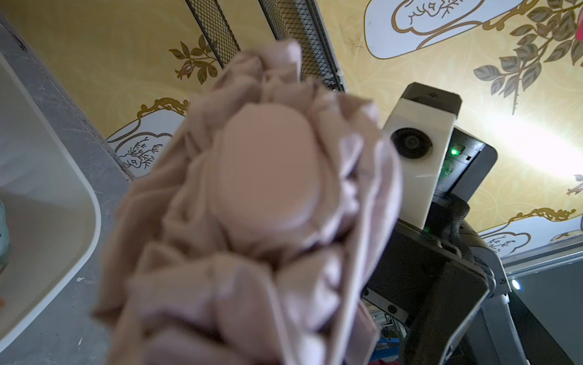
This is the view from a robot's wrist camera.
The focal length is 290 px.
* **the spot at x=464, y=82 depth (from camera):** 0.523 meters
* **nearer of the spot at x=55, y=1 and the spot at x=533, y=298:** the spot at x=55, y=1
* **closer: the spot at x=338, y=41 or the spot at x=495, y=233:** the spot at x=338, y=41
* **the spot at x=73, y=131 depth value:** 0.405 meters
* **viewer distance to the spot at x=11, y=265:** 0.230 meters
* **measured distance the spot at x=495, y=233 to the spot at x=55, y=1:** 0.963 meters
